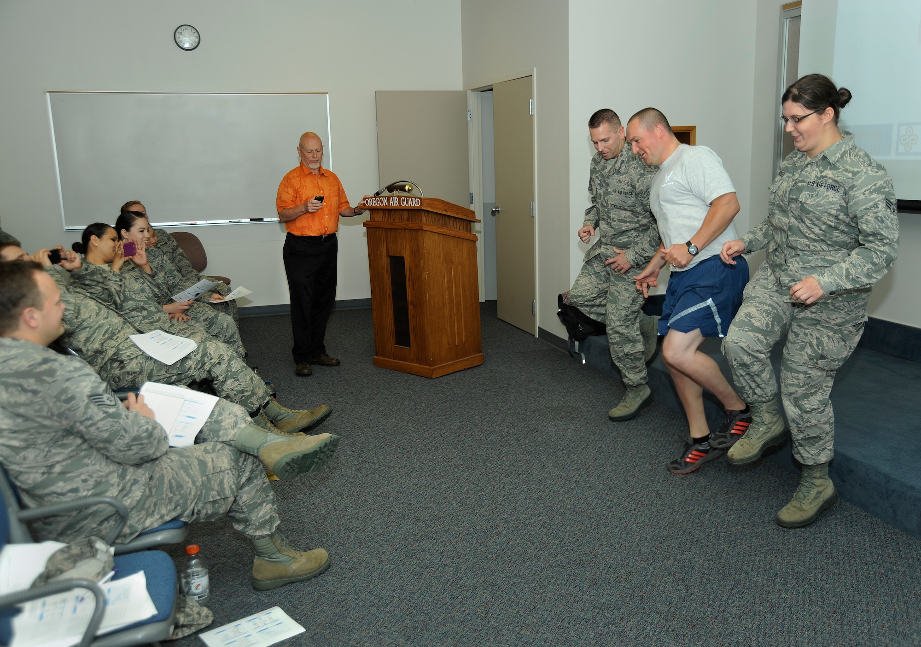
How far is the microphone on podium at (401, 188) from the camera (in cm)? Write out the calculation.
Edge pixels: (373, 193), (423, 193)
Real span ≈ 36.3 cm
Span in the image = 423 − 373 = 50 px
Focal length ≈ 660 px
Depth = focal length × real span ÷ span in the image = 660 × 36.3 ÷ 50 = 479.2 cm
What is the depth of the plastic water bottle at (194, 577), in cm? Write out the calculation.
Edge pixels: (195, 544), (195, 601)
Real span ≈ 18.7 cm
Span in the image = 601 − 544 = 57 px
Depth = focal length × real span ÷ span in the image = 660 × 18.7 ÷ 57 = 216.5 cm
